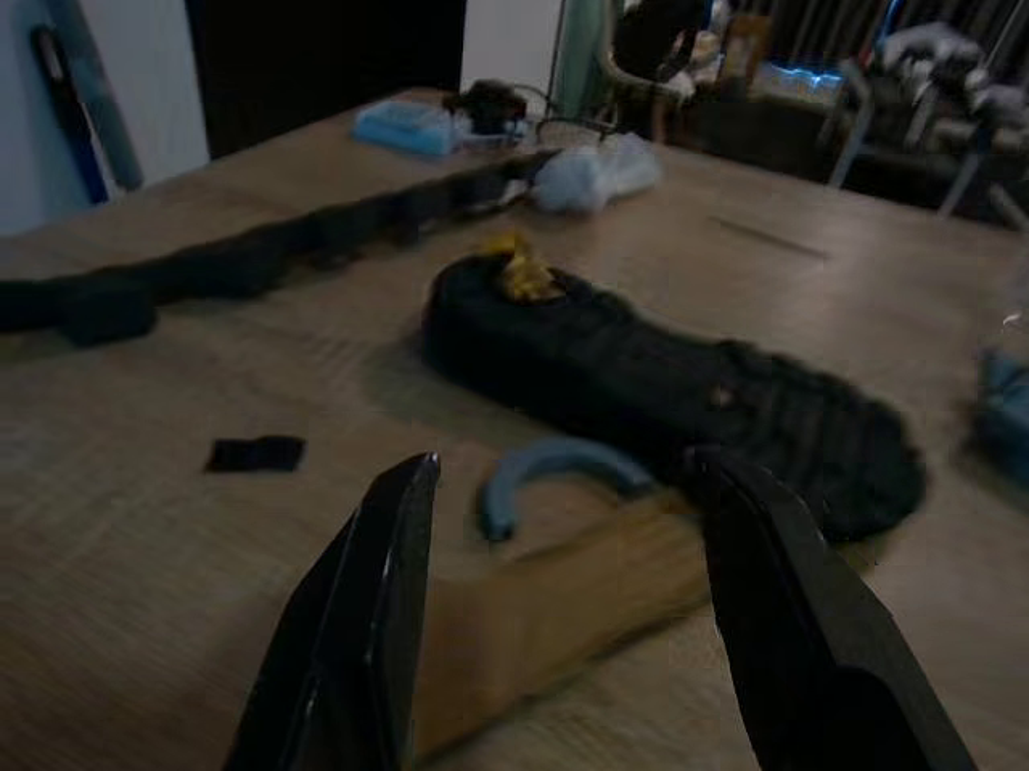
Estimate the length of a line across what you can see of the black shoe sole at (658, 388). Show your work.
Actual size ~ 19.4 cm
Edge pixels: (428, 299), (925, 493)
Size in pixels = sqrt((925 - 428)**2 + (493 - 299)**2) = 534 px
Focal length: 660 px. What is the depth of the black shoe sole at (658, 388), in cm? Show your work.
Depth = focal length * actual size / size in pixels = 660 * 19.4 / 534 = 24.0 cm
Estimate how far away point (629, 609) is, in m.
0.18
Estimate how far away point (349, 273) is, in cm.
33.3
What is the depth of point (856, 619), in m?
0.07
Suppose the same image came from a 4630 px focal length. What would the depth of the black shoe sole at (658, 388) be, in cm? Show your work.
Depth = focal length * actual size / size in pixels = 4630 * 19.4 / 534 = 168.2 cm
